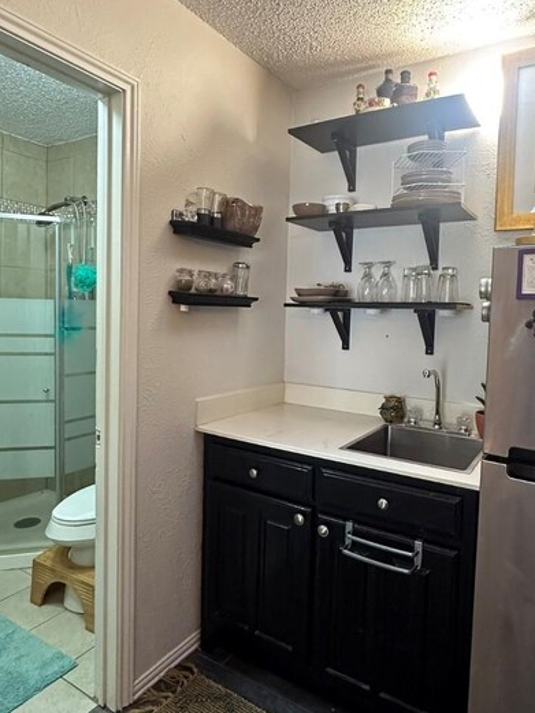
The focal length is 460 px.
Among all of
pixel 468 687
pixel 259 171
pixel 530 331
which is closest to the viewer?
pixel 530 331

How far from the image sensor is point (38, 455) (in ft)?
10.2

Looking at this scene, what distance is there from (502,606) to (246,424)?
3.56 ft

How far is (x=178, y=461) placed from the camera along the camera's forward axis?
1848 mm

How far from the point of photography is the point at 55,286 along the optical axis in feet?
10.1

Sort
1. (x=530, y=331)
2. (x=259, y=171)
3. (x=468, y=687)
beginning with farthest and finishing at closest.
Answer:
(x=259, y=171) → (x=468, y=687) → (x=530, y=331)

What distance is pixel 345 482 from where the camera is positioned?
59.7 inches

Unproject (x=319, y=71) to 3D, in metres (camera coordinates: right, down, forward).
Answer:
(0.25, -1.34, 2.09)

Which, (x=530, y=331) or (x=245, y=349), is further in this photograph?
(x=245, y=349)

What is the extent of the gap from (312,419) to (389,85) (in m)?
1.41

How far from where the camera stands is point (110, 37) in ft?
4.80

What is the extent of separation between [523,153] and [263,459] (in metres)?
1.53

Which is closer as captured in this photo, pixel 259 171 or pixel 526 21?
pixel 526 21

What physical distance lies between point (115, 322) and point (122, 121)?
661 mm

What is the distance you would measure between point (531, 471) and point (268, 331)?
140cm

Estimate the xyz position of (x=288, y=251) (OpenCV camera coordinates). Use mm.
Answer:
(119, -549, 2358)

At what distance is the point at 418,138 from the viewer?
1933 millimetres

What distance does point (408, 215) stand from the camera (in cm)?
181

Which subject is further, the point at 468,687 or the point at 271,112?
the point at 271,112

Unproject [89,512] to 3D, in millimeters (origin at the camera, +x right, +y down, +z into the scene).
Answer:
(-782, 692, 2200)

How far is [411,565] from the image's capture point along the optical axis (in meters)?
1.40

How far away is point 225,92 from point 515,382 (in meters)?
1.62

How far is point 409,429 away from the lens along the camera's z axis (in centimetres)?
192
